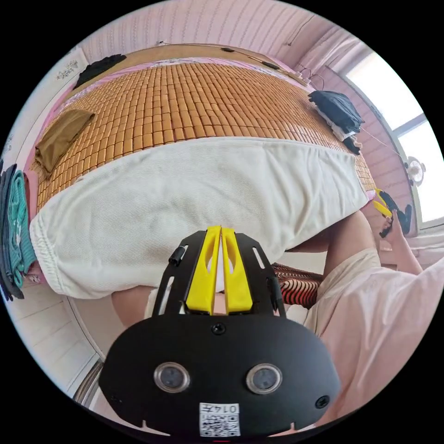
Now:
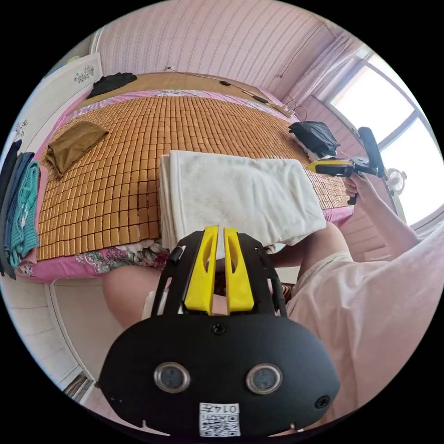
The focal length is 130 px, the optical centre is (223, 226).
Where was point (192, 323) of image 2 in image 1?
on the gripper
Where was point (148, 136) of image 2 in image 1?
[141, 108]
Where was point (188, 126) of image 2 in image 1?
[190, 92]
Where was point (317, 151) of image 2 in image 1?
[342, 125]
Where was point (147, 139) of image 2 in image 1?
[140, 112]
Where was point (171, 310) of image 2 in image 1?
on the gripper
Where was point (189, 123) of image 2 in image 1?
[192, 89]
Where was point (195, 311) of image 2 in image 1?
on the gripper
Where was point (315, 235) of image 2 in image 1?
[342, 222]
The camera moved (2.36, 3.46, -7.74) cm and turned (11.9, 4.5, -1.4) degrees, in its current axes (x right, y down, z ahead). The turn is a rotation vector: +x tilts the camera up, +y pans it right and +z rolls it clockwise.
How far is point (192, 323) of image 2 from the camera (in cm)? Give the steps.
Match in image 1: it moves with the camera, so can't triangulate
Estimated depth ≈ 4.7 cm
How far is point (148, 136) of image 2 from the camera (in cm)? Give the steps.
Match in image 1: (141, 108)
Lens distortion: too large to triangulate
Estimated depth ≈ 36.3 cm
